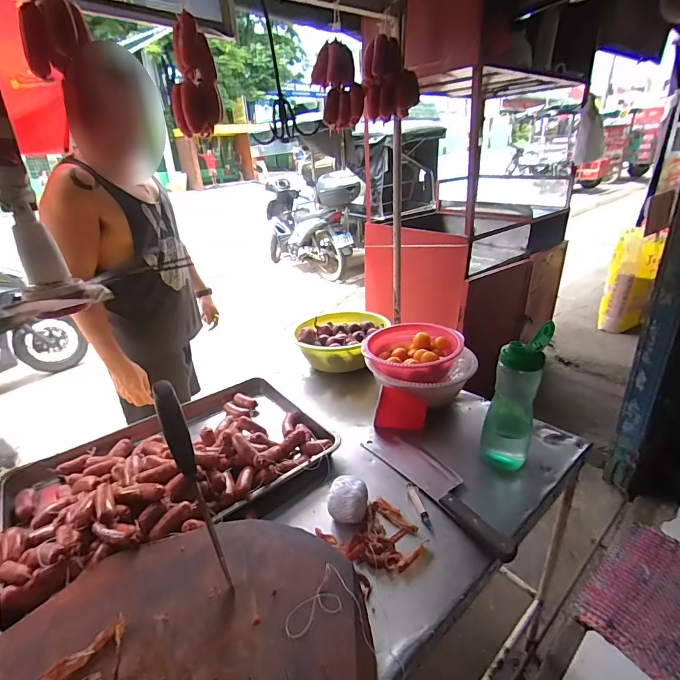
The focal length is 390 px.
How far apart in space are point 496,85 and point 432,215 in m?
0.69

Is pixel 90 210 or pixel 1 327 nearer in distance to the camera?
pixel 1 327

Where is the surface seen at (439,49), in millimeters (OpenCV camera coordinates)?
(367, -1078, 1442)

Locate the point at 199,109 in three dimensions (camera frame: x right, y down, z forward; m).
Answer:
(-0.233, -0.383, 0.647)

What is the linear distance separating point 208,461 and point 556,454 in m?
0.69

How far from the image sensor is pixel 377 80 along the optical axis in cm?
85.3

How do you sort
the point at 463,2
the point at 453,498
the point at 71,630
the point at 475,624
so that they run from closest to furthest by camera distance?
the point at 71,630
the point at 453,498
the point at 475,624
the point at 463,2

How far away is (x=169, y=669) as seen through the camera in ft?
1.35

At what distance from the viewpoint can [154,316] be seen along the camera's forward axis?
1252mm

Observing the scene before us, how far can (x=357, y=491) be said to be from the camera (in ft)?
2.13

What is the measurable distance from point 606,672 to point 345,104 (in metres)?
1.52

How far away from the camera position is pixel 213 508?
0.66 meters

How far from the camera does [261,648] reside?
0.43 metres

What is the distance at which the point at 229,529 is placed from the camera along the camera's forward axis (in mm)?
571

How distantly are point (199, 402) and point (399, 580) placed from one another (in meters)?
0.66

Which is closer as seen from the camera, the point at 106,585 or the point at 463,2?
the point at 106,585

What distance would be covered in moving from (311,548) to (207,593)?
138 mm

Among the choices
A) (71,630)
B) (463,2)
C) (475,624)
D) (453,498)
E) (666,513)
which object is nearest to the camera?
(71,630)

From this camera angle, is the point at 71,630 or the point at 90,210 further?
the point at 90,210

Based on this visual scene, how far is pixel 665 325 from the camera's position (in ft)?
4.17

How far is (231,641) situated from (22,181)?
25.31 inches

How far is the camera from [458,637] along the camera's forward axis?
3.704 feet

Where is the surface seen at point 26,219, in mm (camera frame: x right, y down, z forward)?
(-431, -166, 534)
